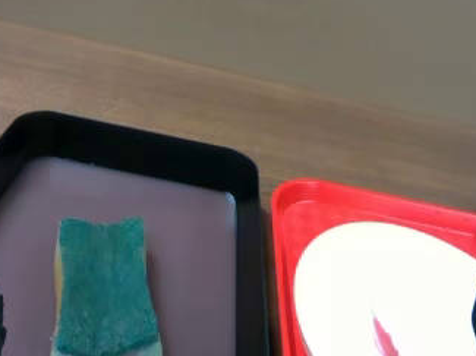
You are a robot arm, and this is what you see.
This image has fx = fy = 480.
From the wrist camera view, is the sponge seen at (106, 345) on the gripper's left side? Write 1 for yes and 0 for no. 1
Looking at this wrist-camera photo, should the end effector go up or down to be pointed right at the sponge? Move the hand down.
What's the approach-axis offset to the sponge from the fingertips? About 0.085 meters, forward only.
